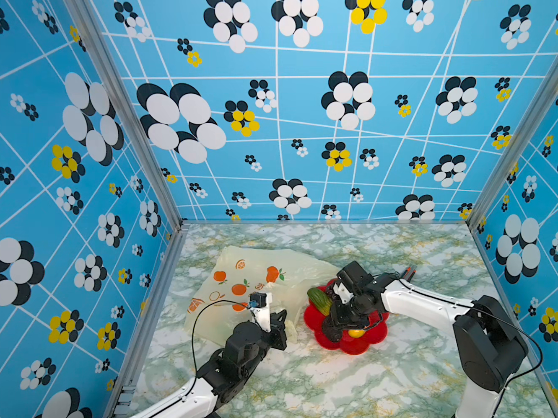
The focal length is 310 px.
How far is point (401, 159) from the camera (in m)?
1.055
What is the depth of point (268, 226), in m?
1.225
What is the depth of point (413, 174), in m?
1.109
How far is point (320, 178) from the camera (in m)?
1.126
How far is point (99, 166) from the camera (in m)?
0.829
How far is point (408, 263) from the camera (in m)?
1.104
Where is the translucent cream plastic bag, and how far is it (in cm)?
(224, 278), 99.7 cm
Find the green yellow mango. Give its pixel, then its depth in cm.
(318, 298), 92.4 cm
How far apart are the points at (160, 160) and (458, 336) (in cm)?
102.4
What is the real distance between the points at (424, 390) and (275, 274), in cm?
52.5
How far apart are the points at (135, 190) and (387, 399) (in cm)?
97.9
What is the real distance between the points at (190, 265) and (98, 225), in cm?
33.9
